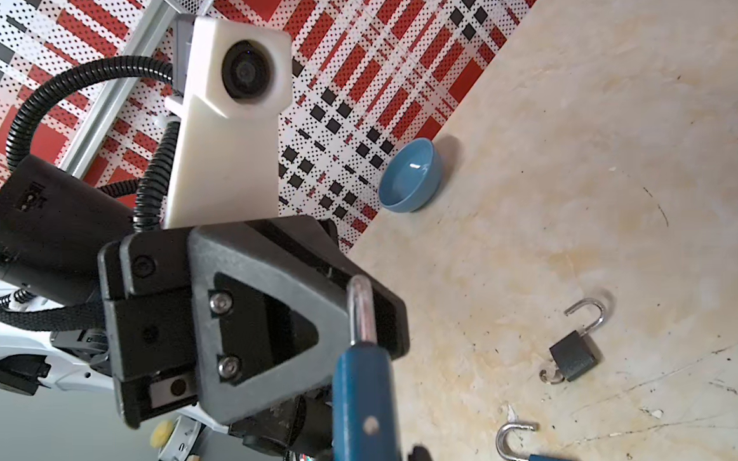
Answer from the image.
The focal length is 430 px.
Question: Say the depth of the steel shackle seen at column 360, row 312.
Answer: ~9.9 cm

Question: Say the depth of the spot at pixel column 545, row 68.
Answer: ~58.5 cm

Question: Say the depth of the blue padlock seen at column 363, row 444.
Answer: ~7.6 cm

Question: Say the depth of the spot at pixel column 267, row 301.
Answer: ~15.7 cm

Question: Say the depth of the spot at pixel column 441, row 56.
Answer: ~73.9 cm

